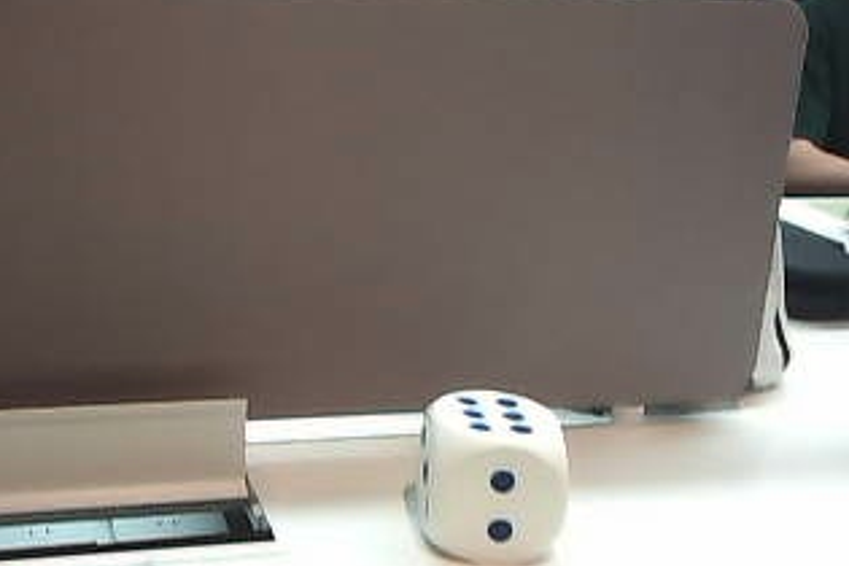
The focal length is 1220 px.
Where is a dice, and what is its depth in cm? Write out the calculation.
Location: (491, 486)
Opposite edges: (490, 392), (490, 561)
Apparent size = 561 - 392 = 169 px
True size ~ 10.3 cm
Distance from the camera = focal length * true size / apparent size = 1220 * 10.3 / 169 = 74.4 cm
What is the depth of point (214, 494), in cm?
81.6
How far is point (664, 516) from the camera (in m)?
0.82
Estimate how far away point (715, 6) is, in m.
0.88
